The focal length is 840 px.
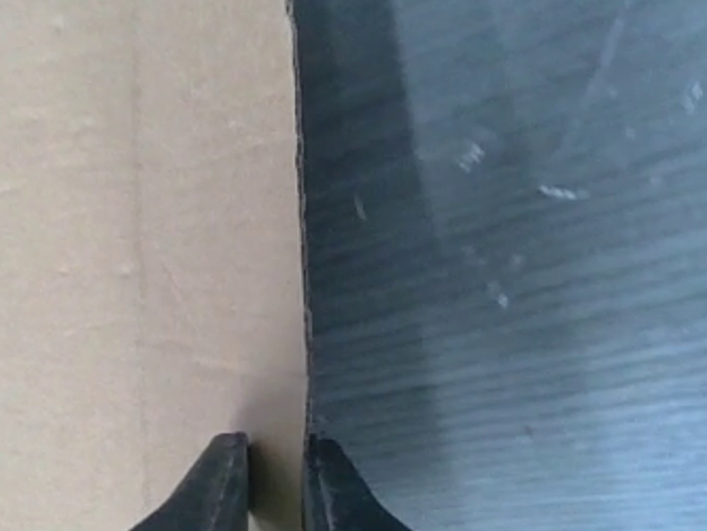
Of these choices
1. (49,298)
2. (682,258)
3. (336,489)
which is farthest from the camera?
(49,298)

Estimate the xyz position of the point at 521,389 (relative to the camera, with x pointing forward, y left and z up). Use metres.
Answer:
(0.173, -0.034, -0.026)

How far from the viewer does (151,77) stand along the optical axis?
177 mm

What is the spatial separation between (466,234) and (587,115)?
0.031 m

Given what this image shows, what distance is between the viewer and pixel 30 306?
7.92 inches

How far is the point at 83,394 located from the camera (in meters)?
0.200

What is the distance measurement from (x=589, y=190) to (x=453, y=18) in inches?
1.56

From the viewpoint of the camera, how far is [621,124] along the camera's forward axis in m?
0.151

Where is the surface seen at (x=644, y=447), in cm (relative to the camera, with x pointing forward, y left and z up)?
(16.6, -5.7, -3.6)

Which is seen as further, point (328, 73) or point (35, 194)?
point (35, 194)

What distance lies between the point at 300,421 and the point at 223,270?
0.115 ft

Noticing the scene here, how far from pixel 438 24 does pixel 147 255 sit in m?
0.077

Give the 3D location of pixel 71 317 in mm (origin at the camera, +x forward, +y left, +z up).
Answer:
(198, 69, -13)

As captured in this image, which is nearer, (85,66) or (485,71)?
(485,71)

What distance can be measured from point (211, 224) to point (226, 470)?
0.210 ft

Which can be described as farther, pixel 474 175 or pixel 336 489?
pixel 474 175

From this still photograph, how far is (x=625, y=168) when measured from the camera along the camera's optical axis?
0.153m

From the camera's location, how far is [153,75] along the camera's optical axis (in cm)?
17.6

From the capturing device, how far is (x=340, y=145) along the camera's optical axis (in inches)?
6.79

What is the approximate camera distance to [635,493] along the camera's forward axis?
0.556 ft

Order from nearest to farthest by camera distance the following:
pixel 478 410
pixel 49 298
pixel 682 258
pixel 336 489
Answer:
1. pixel 336 489
2. pixel 682 258
3. pixel 478 410
4. pixel 49 298

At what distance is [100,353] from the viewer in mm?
196

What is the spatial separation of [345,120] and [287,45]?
0.019 metres
